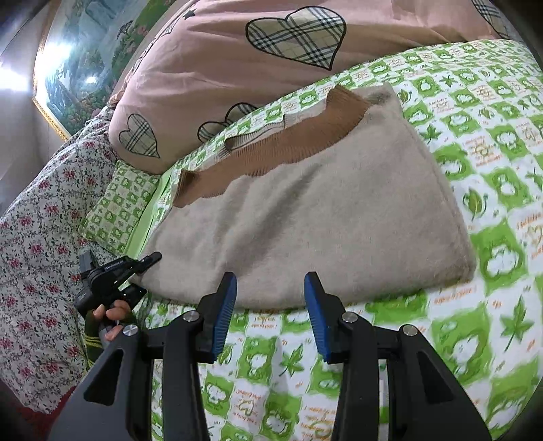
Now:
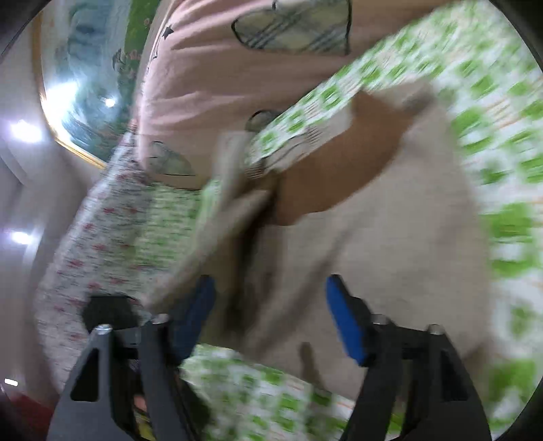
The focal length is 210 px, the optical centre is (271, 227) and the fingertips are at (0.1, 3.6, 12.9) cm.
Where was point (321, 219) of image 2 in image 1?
[291, 169]
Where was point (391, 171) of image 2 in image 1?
[352, 134]
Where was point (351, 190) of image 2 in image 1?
[319, 148]
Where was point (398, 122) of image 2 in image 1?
[363, 106]
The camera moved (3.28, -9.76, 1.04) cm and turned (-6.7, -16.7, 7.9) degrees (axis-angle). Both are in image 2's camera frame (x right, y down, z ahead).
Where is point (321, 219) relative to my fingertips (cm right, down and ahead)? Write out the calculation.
Match in image 1: (291, 169)
Lens distortion: small
With the camera's turn undone = (291, 169) rotated by (6.7, 16.7, -7.9) degrees = (347, 129)
Parallax in y = 129 - 219 = -90 px
Pixels from centre = 129 - 227 = -98 px
Depth = (focal length * move down - pixels from centre * move ahead) / parallax = (210 * (-9.76) - (-98) * 1.04) / (-90) = (-2049.6 - (-101.92)) / (-90) = -1947.68 / (-90) = 21.6 cm
Right of the camera = (x - centre x) * depth / focal length = (321 - 271) * 21.6 / 210 = 5.1 cm
Down from the camera = (y - centre y) * depth / focal length = (219 - 227) * 21.6 / 210 = -0.8 cm
Offset = (right, down, depth) - fingertips = (5.1, -0.8, 21.6) - (0.1, 3.6, 12.9) = (5.0, -4.4, 8.7) cm
Is that point where the fingertips would close? no
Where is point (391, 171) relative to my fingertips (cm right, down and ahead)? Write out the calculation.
Match in image 1: (352, 134)
Lens distortion: too large to triangulate
Depth by eye: about 14.7 cm
Right of the camera: about 9.9 cm
Down from the camera: about -4.5 cm
Offset = (right, down, depth) - fingertips = (9.9, -4.5, 14.7) - (0.1, 3.6, 12.9) = (9.8, -8.1, 1.8) cm
Is that point where the fingertips would close? no
